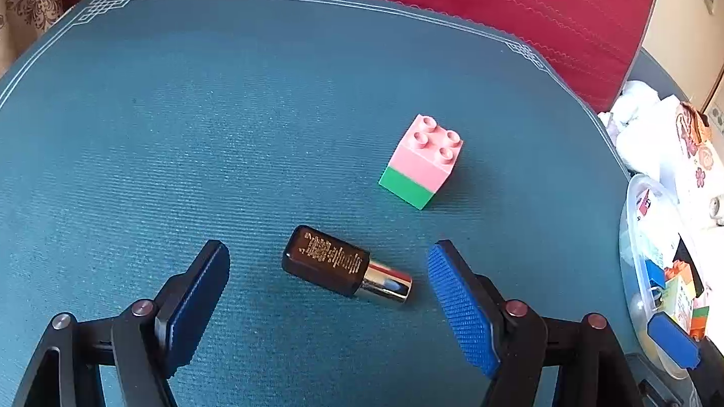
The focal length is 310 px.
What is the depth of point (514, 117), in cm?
27.9
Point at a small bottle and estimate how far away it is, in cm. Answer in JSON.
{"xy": [316, 256], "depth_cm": 13.1}
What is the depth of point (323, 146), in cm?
20.1
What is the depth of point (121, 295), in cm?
11.5
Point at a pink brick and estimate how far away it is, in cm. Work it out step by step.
Position in the image: (426, 155)
Edge pixels: (402, 137), (452, 167)
Apparent size = sqrt((452 - 402)^2 + (167 - 137)^2) = 58 px
Real size: about 3.2 cm
Distance from the camera = focal length * real size / apparent size = 310 * 3.2 / 58 = 17.1 cm
